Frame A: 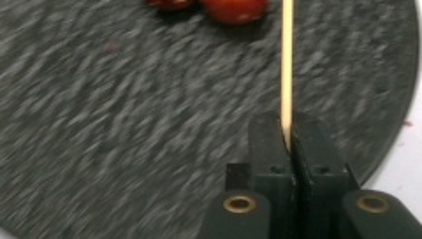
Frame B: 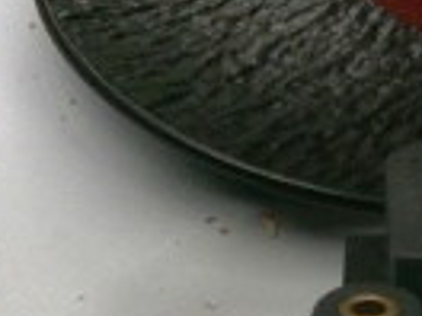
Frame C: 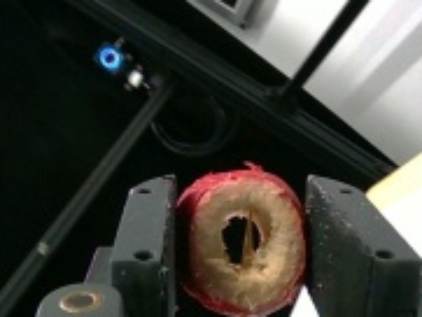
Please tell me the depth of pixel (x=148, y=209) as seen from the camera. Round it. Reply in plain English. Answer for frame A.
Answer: That's 14 centimeters.
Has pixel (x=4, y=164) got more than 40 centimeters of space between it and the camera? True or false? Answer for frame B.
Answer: false
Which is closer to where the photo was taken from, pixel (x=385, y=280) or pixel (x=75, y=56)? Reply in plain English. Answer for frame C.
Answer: Pixel (x=385, y=280) is closest.
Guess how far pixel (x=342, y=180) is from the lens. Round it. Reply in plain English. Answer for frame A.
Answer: It's roughly 7 centimeters from the lens.
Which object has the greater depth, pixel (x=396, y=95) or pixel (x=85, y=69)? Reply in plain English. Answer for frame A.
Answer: pixel (x=85, y=69)
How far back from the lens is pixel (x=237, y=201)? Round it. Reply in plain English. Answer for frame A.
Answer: It's 7 centimeters away.
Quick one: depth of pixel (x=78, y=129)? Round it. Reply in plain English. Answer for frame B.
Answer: It's about 19 centimeters away.
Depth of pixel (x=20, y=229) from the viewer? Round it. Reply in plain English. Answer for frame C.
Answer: Its depth is about 134 centimeters.
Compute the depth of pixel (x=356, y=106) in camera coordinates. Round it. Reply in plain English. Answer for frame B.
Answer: Roughly 17 centimeters.
